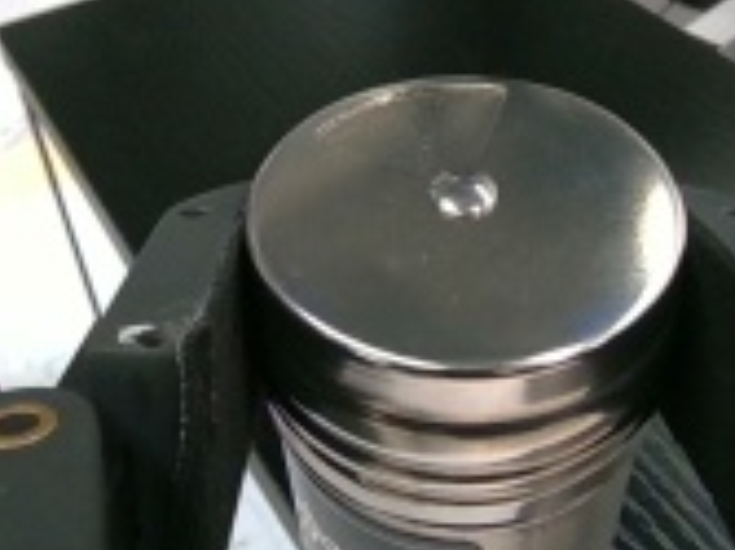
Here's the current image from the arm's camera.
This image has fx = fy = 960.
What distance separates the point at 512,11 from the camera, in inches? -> 13.3 in
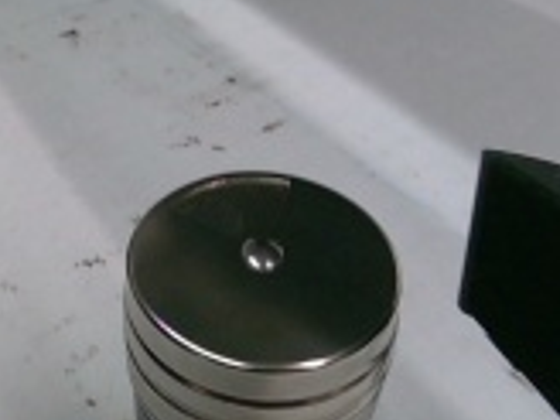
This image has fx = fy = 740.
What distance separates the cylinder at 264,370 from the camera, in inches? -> 3.9 in
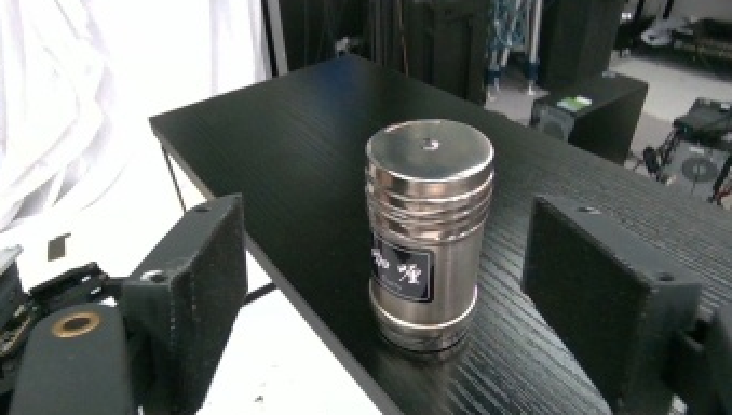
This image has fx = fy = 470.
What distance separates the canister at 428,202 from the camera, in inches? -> 5.5 in
